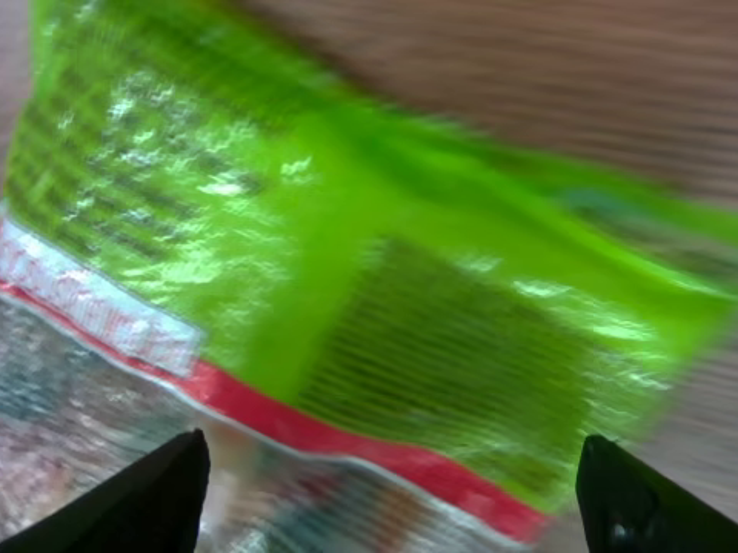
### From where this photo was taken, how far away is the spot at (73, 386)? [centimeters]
11.7 centimeters.

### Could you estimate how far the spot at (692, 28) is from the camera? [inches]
3.4 inches.

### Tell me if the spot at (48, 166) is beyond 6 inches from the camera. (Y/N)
N.

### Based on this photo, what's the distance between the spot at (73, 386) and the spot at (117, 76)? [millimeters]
70 millimeters.

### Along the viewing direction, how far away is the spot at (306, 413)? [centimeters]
11.4 centimeters.

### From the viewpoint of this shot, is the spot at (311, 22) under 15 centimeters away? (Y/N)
Y.

